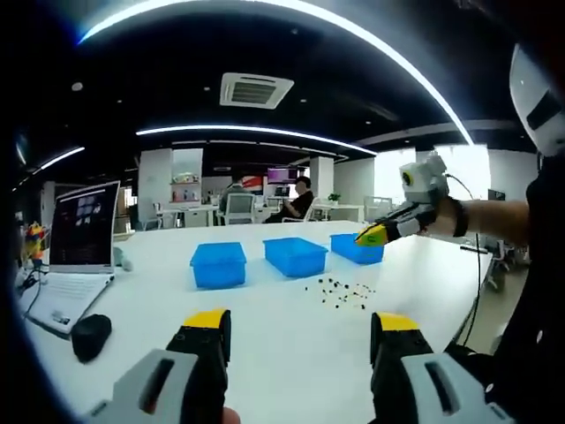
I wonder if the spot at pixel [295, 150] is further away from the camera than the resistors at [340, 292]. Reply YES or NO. YES
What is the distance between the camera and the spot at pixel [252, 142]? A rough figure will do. 447 cm
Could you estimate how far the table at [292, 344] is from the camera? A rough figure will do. 20 cm
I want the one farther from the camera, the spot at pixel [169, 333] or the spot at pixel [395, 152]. The spot at pixel [395, 152]
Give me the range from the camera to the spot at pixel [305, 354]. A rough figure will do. 19 cm
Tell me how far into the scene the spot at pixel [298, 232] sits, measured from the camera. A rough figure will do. 94 cm
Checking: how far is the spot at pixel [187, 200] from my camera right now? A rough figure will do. 346 cm
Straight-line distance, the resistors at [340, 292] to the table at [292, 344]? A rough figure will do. 17 cm
